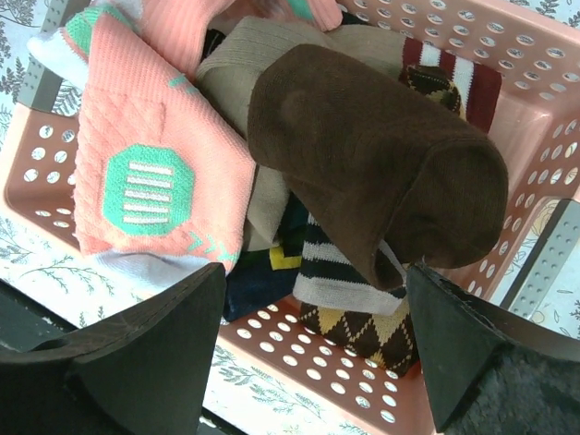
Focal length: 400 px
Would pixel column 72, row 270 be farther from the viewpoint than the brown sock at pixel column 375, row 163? yes
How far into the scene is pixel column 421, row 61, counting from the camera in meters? 0.223
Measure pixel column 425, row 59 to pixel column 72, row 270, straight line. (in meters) 0.311
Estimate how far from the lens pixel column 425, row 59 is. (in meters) 0.223
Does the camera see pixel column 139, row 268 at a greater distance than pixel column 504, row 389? yes
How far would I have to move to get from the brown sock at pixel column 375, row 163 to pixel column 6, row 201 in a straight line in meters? 0.224
